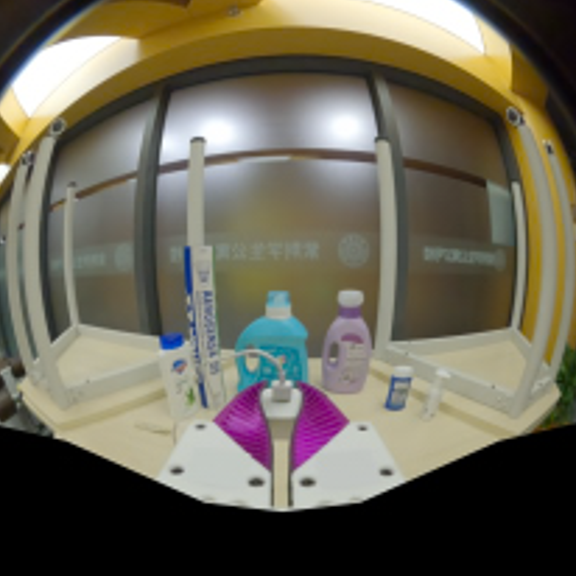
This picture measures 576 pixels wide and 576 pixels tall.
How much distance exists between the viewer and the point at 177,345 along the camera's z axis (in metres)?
0.469

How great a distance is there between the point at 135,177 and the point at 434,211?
1.288 m

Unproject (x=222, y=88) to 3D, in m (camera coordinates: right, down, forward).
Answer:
(-0.282, -0.882, 0.767)

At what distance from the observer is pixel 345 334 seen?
58.5 centimetres

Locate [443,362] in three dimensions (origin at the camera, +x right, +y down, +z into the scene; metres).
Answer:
(0.535, 0.252, 0.687)

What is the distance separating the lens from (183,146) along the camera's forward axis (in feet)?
2.694

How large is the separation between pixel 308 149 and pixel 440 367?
0.852 meters

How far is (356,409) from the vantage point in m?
0.533

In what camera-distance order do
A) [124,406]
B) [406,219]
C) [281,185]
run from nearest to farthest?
1. [124,406]
2. [406,219]
3. [281,185]

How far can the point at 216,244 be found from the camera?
89.4 cm

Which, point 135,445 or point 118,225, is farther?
point 118,225

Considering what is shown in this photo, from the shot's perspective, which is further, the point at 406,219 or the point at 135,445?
the point at 406,219

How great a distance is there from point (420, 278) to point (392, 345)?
33.8 cm

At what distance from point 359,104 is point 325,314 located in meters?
0.886

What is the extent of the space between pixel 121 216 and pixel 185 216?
345 millimetres

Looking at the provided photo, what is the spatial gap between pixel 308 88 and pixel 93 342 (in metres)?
1.420

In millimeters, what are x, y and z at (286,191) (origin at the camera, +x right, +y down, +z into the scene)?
(-4, -354, 851)

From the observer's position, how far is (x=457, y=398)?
18.07 inches

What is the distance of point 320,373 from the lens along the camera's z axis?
73.3 centimetres

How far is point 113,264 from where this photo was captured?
91.1cm

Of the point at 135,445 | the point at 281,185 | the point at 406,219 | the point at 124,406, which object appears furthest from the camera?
the point at 281,185

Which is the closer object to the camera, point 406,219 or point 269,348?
point 269,348

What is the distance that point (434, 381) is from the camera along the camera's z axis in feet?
1.444
